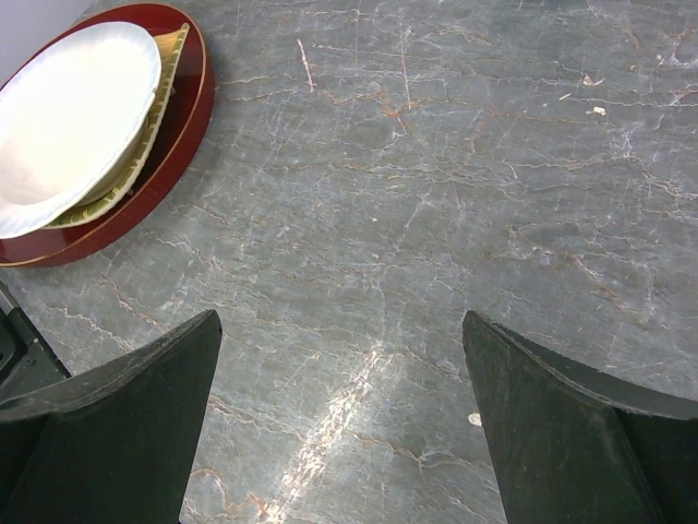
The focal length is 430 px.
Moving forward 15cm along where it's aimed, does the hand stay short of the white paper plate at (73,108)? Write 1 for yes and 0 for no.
1
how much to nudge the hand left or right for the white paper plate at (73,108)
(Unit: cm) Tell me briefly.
24.3cm to the left or so.
